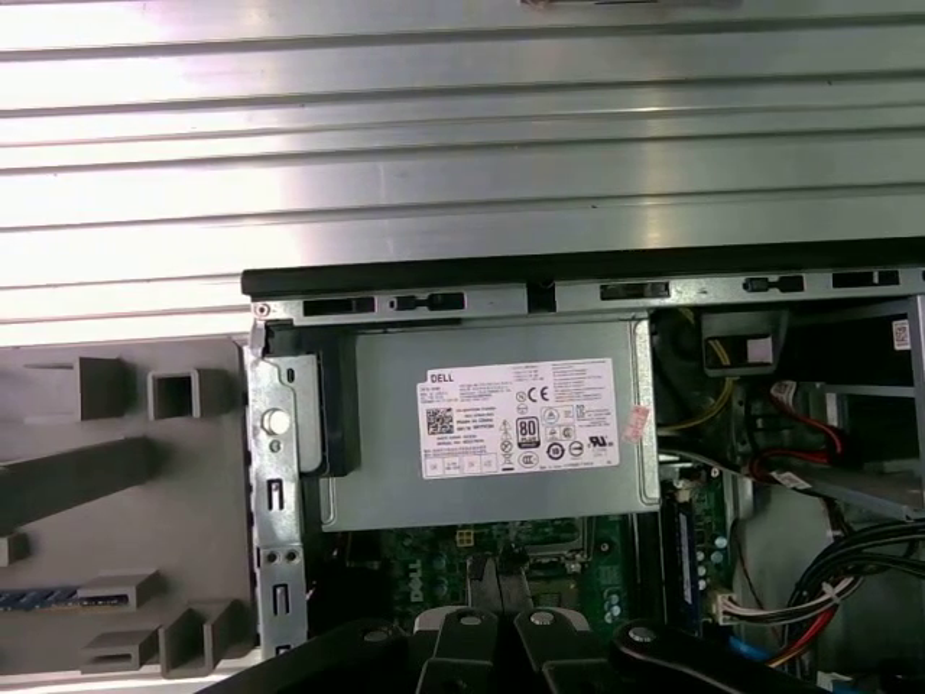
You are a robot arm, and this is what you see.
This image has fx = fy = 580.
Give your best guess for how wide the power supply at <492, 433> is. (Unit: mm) 75 millimeters.
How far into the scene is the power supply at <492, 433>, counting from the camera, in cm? 22.4 centimeters.
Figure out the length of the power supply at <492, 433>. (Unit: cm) 10.7 centimeters.
